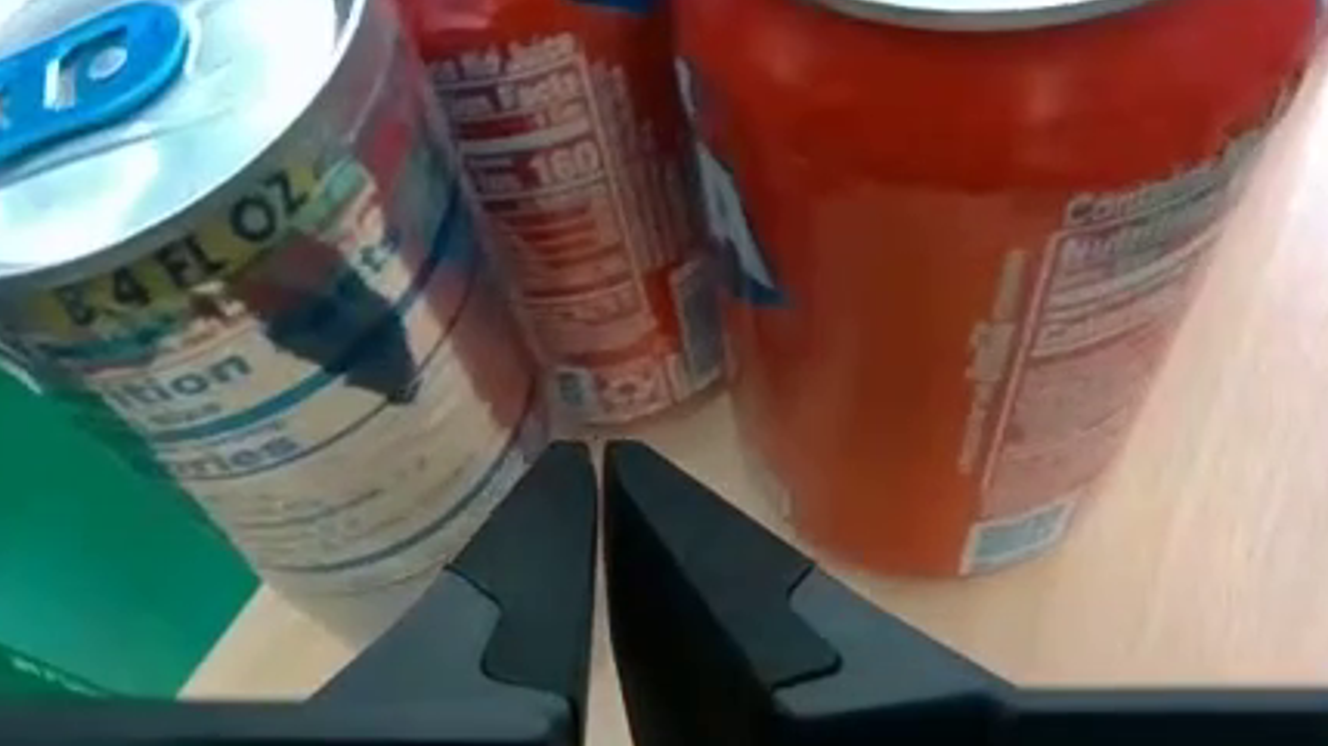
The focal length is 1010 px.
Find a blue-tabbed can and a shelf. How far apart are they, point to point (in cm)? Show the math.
Blue-tabbed can: pixel (168, 236), depth ≈ 8.2 cm
Shelf: pixel (1267, 580), depth ≈ 16.4 cm
Offset across the image ≈ 16.0 cm
Depth offset = 16.4 - 8.2 = 8.2 cm
Distance = √(offset across the image² + depth offset²) = √(16.0² + 8.2²) = 18.0 cm
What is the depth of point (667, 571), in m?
0.08
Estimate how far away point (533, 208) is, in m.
0.14
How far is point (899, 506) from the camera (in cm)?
14.8
